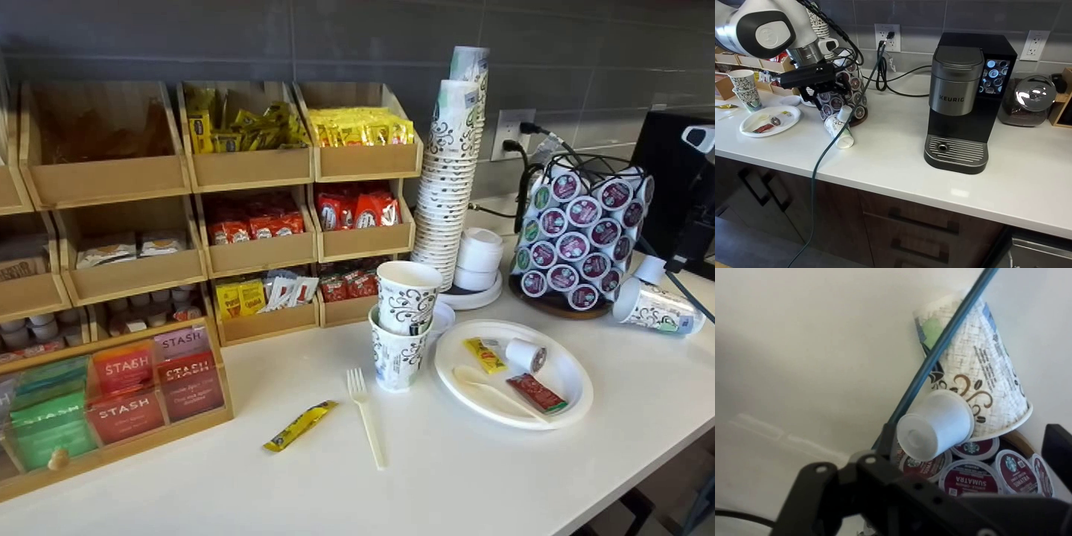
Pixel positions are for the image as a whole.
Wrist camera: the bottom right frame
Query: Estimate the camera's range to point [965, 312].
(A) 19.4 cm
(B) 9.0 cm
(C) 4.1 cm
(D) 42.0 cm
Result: A
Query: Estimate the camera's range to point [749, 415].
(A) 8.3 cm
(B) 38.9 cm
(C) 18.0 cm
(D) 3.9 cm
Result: B
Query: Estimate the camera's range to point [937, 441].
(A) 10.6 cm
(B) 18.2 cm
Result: B
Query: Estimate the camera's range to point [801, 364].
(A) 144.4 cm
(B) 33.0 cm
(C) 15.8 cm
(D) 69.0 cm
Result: B
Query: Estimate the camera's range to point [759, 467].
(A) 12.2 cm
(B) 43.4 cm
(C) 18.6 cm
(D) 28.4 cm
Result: B
